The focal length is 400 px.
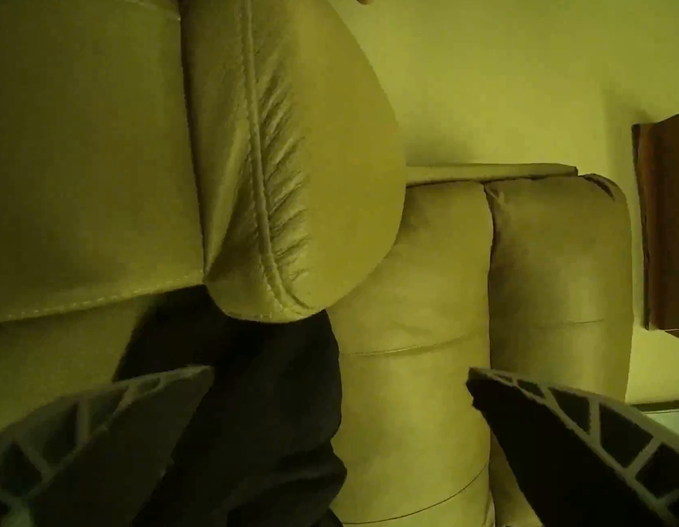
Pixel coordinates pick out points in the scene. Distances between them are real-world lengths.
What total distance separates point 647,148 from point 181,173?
1.310 metres

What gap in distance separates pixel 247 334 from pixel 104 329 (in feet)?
0.290

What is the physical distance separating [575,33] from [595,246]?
80.7 cm

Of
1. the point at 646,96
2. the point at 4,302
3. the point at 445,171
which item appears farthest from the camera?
the point at 646,96

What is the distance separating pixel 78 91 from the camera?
132mm

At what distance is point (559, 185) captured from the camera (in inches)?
26.48

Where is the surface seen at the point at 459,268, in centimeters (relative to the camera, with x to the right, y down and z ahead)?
(19.1, 0.8, 61.4)

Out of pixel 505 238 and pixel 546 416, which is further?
pixel 505 238

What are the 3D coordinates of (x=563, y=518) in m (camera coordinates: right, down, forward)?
(0.044, 0.050, 0.068)

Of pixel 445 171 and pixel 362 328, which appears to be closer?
pixel 362 328

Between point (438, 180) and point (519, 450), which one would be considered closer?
point (519, 450)

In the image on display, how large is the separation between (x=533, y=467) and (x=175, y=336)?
222 millimetres

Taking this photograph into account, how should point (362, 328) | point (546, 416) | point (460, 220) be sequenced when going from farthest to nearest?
point (460, 220) → point (362, 328) → point (546, 416)

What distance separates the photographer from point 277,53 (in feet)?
0.546

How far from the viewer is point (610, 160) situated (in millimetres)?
1063

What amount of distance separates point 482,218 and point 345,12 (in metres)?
0.899

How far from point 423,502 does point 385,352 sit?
28.0 cm

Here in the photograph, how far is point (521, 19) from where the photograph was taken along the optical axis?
105.8 centimetres

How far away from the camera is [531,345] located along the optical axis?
0.659 metres

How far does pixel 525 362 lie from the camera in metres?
0.668

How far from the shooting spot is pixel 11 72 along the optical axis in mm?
116

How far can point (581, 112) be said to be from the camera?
1061 millimetres

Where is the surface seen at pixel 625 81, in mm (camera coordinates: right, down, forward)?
(841, -536, 1026)
